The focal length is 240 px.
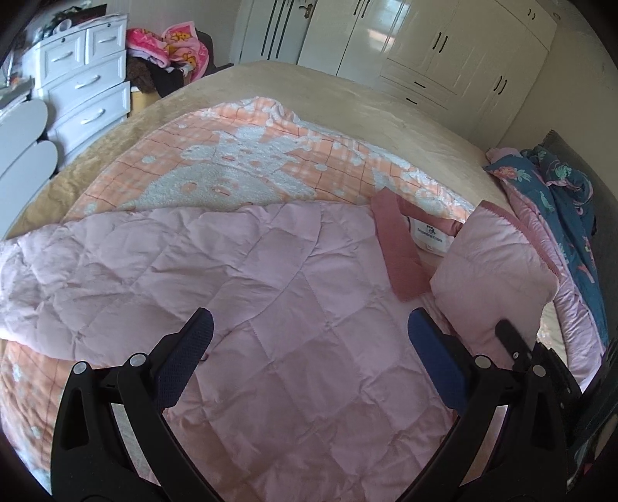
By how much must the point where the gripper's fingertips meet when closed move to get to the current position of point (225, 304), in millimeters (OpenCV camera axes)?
(-74, 18, 70)

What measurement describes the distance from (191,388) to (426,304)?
0.945ft

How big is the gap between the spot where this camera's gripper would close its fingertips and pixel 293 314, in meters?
0.097

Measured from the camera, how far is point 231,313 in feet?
0.648

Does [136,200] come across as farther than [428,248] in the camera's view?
No

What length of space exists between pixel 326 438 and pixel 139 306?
20.0 cm

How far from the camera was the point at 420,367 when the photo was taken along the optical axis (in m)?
0.227

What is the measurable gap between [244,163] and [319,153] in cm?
16.8

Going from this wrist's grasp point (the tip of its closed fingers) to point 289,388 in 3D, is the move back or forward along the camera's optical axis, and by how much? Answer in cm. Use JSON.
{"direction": "forward", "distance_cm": 4.8}

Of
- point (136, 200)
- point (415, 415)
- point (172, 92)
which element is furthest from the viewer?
point (172, 92)

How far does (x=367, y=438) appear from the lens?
0.163 m

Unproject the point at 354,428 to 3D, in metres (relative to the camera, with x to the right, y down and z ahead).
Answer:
(0.042, 0.168, 0.168)

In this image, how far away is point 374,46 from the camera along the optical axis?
160.7 centimetres

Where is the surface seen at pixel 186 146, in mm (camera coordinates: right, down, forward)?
(-222, -181, 365)

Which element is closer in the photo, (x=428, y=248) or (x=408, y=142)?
(x=428, y=248)

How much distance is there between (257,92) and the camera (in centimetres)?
63.8

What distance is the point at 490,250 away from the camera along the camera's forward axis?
0.191m

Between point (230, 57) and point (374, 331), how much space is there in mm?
3471

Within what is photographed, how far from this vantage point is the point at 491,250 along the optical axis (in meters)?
0.190

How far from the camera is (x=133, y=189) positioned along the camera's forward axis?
27.6 centimetres

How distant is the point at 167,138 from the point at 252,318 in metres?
0.387

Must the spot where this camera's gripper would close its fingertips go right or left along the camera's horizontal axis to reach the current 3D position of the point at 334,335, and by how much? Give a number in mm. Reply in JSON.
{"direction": "right", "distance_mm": 26}

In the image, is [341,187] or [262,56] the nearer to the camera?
[341,187]

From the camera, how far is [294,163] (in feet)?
1.392

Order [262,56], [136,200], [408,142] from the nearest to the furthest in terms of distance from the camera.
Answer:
[136,200]
[408,142]
[262,56]

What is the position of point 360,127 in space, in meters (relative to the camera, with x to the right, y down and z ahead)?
(0.161, -0.369, 0.664)

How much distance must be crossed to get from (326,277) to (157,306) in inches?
6.94
